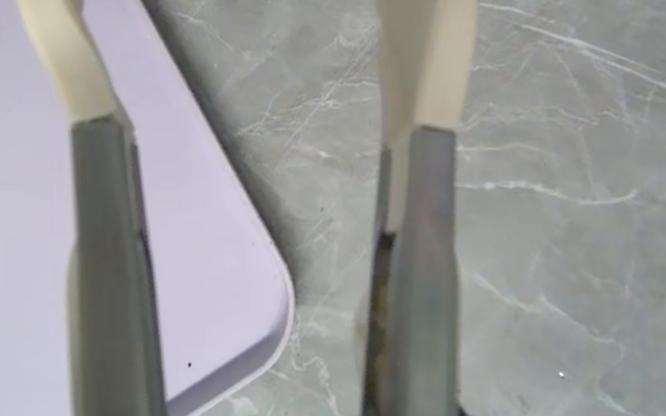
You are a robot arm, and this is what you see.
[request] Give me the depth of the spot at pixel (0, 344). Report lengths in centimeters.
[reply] Close to 28.9 cm.
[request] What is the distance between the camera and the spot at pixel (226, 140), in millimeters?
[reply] About 273 mm from the camera.
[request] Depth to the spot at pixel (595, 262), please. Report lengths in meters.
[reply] About 0.262 m from the camera.
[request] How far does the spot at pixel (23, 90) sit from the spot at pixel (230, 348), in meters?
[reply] Around 0.169 m.
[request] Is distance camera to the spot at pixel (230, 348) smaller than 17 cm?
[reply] no
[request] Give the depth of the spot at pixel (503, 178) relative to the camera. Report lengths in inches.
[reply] Depth: 10.3 in.
